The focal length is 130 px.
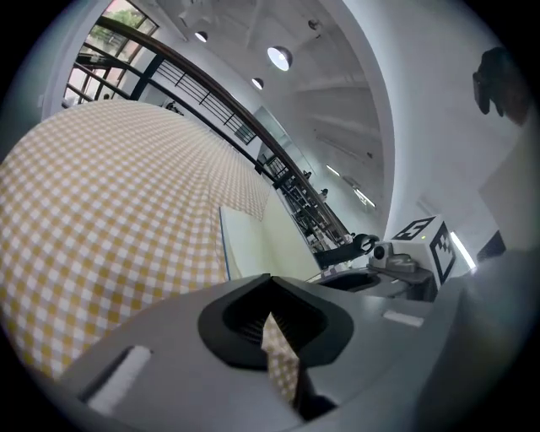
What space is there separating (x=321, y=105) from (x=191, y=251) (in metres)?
6.471

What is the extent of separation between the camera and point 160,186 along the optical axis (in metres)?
0.196

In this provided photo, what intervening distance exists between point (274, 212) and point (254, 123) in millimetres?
674

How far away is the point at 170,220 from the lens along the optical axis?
18.1cm

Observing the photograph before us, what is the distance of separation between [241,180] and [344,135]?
5993 millimetres

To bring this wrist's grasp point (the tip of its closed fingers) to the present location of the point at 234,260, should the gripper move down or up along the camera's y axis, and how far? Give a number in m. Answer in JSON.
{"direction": "down", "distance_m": 0.040}

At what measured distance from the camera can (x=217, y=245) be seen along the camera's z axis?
0.232 metres

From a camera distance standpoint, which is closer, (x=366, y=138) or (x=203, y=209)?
(x=203, y=209)

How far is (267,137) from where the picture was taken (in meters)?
0.884

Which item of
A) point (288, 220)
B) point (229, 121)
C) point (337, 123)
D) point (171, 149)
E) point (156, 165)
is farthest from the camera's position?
point (229, 121)

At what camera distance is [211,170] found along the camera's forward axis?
0.377 meters

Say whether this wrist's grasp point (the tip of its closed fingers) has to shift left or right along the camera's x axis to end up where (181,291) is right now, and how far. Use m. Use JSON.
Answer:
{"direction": "left", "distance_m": 0.125}

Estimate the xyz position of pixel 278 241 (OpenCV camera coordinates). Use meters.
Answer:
(0.032, 0.100, 0.440)

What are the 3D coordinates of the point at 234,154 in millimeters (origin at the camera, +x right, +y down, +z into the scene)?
(-205, -347, 699)

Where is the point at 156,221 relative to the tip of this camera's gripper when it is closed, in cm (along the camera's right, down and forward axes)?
(-18.4, -4.1, 5.0)

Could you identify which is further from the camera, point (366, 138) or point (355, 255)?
point (366, 138)

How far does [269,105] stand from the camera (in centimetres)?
526.5

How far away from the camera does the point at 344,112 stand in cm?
342.8

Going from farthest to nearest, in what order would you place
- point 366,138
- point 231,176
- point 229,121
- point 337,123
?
point 229,121
point 337,123
point 366,138
point 231,176

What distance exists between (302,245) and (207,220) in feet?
1.624

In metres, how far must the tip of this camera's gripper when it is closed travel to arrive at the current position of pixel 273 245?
0.291

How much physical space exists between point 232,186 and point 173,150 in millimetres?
214

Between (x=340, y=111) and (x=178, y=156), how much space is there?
5.641m

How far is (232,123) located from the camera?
5824mm

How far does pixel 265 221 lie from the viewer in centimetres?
45.6

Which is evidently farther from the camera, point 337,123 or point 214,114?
point 214,114

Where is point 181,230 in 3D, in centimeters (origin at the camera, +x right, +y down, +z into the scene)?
(-14.9, 2.9, 18.9)
